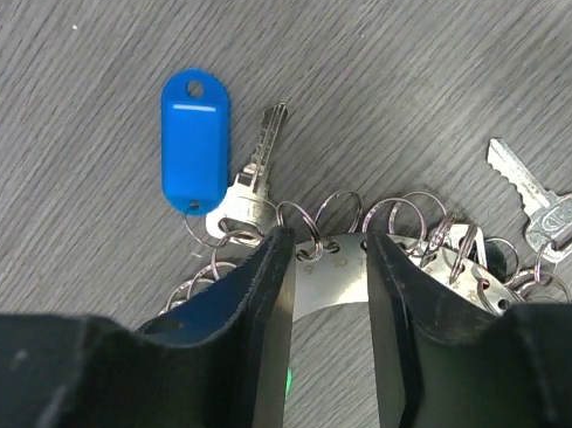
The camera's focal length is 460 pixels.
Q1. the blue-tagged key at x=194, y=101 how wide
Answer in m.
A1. 0.021 metres.

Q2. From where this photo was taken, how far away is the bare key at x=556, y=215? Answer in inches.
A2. 6.4 inches.

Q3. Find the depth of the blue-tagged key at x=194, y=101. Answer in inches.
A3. 5.7 inches.

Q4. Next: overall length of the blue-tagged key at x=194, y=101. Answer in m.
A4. 0.048 metres.

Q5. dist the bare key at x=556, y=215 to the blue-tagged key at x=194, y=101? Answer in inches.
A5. 5.1 inches.

